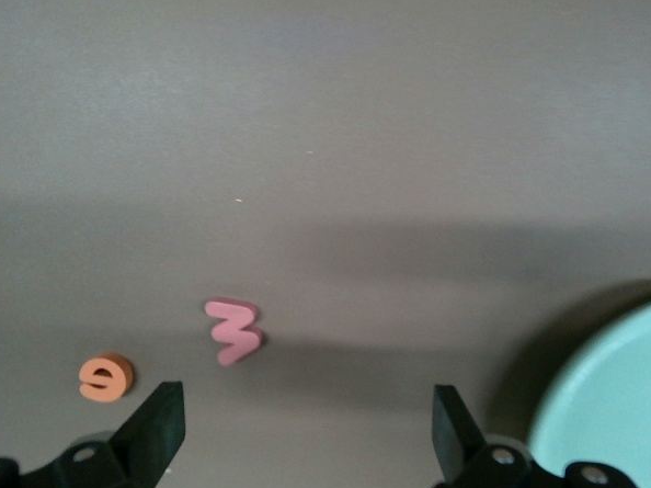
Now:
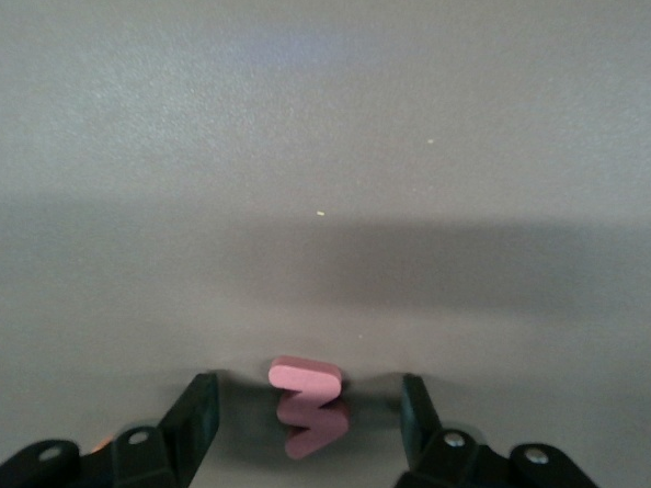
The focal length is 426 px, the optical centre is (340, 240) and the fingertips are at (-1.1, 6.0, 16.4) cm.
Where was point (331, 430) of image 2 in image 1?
[248, 344]
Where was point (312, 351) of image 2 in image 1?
[236, 293]
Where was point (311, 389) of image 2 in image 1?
[235, 318]
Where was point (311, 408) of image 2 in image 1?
[235, 330]
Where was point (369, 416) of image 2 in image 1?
[275, 336]
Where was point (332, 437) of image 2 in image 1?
[249, 349]
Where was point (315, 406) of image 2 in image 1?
[237, 329]
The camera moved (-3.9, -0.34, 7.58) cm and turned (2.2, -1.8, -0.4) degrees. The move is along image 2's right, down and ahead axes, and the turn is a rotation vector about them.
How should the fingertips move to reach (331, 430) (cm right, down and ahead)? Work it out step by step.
Match in image 1: (248, 344)
Lens distortion: small
Without the rotation = (248, 344) rotated by (-2.2, 1.8, 0.4) degrees = (260, 360)
Disparity in x = 260 - 331 = -71 px
Pixels from centre = 260 - 340 = -80 px
Depth = (focal length × move right - pixels from centre × move ahead) / disparity = (426 × (-3.9) - (-80) × 7.58) / (-71) = (-1661.4 - (-606.4)) / (-71) = -1055 / (-71) = 14.9 cm
Right of the camera = (x - centre x) × depth / focal length = (331 - 340) × 14.9 / 426 = -0.3 cm
Down from the camera = (y - centre y) × depth / focal length = (430 - 240) × 14.9 / 426 = 6.6 cm
From the fingertips = (right, down, depth) - fingertips = (-0.3, 6.6, 14.9) - (-1.1, 6.0, 16.4) = (0.8, 0.6, -1.5) cm
Between the fingers? yes
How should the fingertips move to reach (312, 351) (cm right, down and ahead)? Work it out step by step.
Match in image 1: (236, 293)
Lens distortion: small
Without the rotation = (236, 293) rotated by (-2.2, 1.8, 0.4) degrees = (249, 309)
Disparity in x = 249 - 312 = -63 px
Pixels from centre = 249 - 340 = -91 px
Depth = (focal length × move right - pixels from centre × move ahead) / disparity = (426 × (-3.9) - (-91) × 7.58) / (-63) = (-1661.4 - (-689.78)) / (-63) = -971.62 / (-63) = 15.4 cm
Right of the camera = (x - centre x) × depth / focal length = (312 - 340) × 15.4 / 426 = -1.0 cm
Down from the camera = (y - centre y) × depth / focal length = (351 - 240) × 15.4 / 426 = 4.0 cm
From the fingertips = (right, down, depth) - fingertips = (-1.0, 4.0, 15.4) - (-1.1, 6.0, 16.4) = (0.1, -2.0, -1.0) cm
Between the fingers? no
